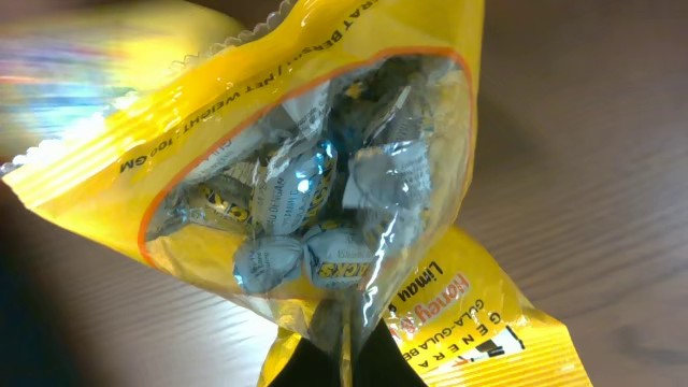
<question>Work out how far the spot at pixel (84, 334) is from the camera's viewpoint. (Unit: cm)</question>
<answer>around 21.3 centimetres</answer>
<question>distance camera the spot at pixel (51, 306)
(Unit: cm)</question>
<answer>around 21.0 centimetres</answer>
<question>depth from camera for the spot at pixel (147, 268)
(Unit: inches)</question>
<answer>around 8.0 inches</answer>
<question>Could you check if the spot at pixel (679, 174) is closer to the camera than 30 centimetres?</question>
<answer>yes</answer>
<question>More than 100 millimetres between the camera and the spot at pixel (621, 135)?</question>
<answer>yes</answer>
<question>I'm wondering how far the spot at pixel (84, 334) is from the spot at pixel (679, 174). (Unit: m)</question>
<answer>around 0.349 metres</answer>
